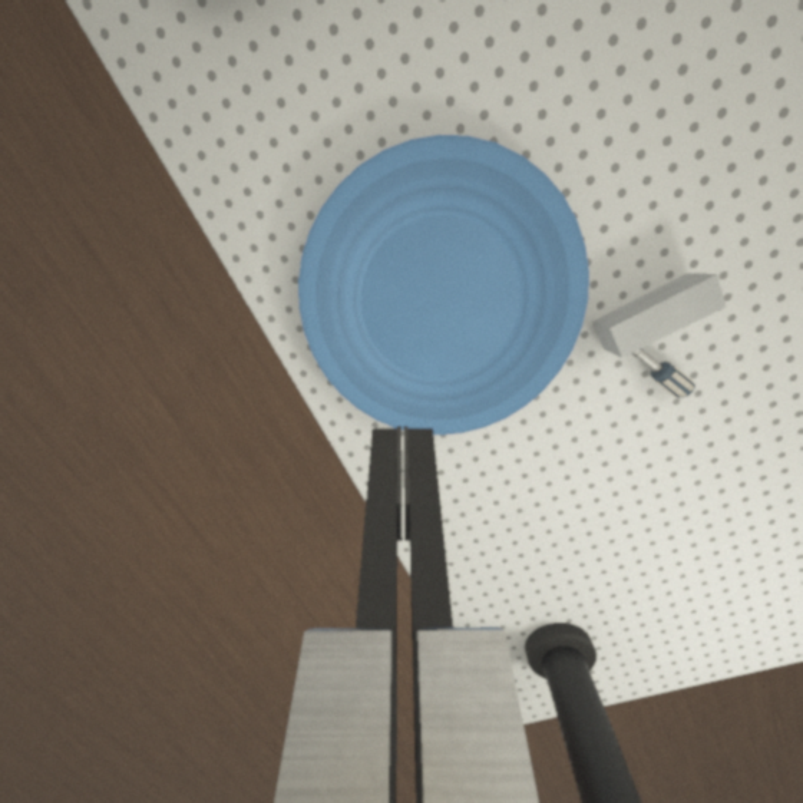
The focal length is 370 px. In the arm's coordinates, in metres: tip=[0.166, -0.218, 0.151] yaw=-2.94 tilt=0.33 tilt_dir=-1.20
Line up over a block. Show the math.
Block: at (660, 313)
Where the gripper would land: (416, 333)
Gap right in the picture ≈ 0.209 m
Gap up in the picture ≈ 0.023 m
Picture right, in the arm's axes = (cos(yaw), sin(yaw)) = (cos(-2.94), sin(-2.94)) = (-0.980, -0.200)
Picture up, in the arm's axes = (-sin(yaw), cos(yaw)) = (0.200, -0.980)
Move = gap right × picture right + gap up × picture up = 0.209 × (-0.980, -0.200) + 0.023 × (0.200, -0.980) = (-0.200, -0.064) m
New position = tip + move = (0.166, -0.218) + (-0.200, -0.064) = (-0.034, -0.282) m
Length of the move = √((-0.200)² + (-0.064)²) = 0.210 m
Lined up already (within 0.02 m)? 0.210 ≥ 0.02, so no
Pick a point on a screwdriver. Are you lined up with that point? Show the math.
Screwdriver: at (667, 374)
Where the gripper would land: (416, 333)
Gap right in the picture ≈ 0.239 m
Gap up in the picture ≈ -0.036 m
Picture right, in the arm's axes = (cos(yaw), sin(yaw)) = (cos(-2.94), sin(-2.94)) = (-0.980, -0.200)
Picture up, in the arm's axes = (-sin(yaw), cos(yaw)) = (0.200, -0.980)
Move = gap right × picture right + gap up × picture up = 0.239 × (-0.980, -0.200) + (-0.036) × (0.200, -0.980) = (-0.241, -0.013) m
New position = tip + move = (0.166, -0.218) + (-0.241, -0.013) = (-0.075, -0.231) m
Length of the move = √((-0.241)² + (-0.013)²) = 0.241 m
Lined up (within 0.02 m)? 0.241 ≥ 0.02, so no
